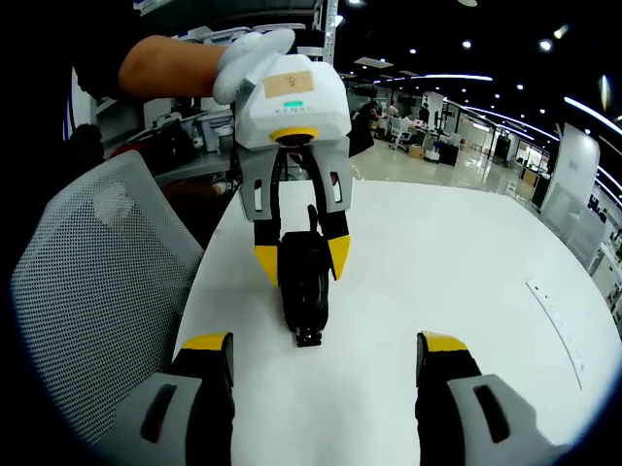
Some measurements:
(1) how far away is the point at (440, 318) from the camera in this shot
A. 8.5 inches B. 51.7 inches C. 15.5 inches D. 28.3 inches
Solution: A
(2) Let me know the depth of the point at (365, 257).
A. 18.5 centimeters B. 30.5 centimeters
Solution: B
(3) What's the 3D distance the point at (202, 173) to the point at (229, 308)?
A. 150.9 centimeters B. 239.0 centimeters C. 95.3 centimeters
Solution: C
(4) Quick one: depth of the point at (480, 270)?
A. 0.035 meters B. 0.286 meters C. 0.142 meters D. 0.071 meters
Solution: B
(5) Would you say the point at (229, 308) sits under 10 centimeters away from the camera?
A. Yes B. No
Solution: B
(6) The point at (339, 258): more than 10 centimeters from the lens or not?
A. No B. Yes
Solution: B
